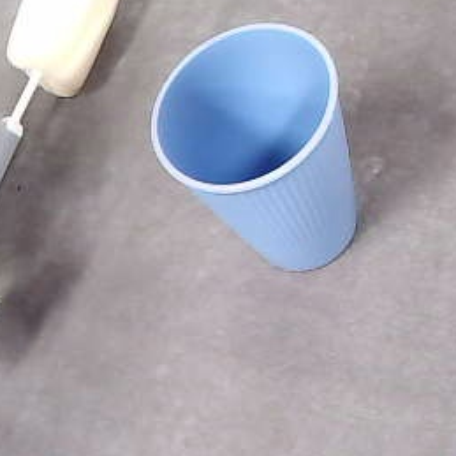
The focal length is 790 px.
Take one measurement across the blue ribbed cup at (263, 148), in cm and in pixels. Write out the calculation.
Real size ~ 7.6 cm
Edges: (163, 164), (344, 137)
Apparent size = sqrt((344 - 163)**2 + (164 - 137)**2) = 183 px
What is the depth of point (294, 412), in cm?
38.8
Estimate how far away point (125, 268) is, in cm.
45.7
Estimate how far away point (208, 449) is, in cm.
39.8
